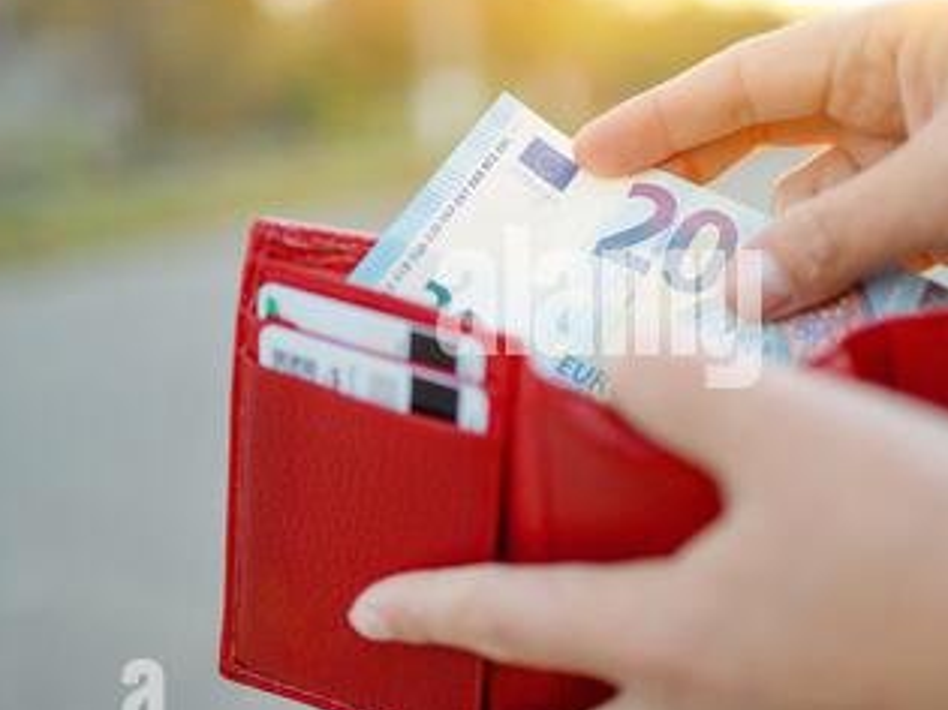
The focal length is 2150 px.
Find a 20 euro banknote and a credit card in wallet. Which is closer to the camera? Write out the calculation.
20 euro banknote: at (594, 257), depth ≈ 49.9 cm
Credit card in wallet: at (371, 329), depth ≈ 43.9 cm
Comparison: 43.9 < 49.9
Closer to the camera: credit card in wallet
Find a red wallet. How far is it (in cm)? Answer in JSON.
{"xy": [582, 473], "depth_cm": 41.8}
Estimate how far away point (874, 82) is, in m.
0.510
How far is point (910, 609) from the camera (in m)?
0.368
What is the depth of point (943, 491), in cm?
36.4
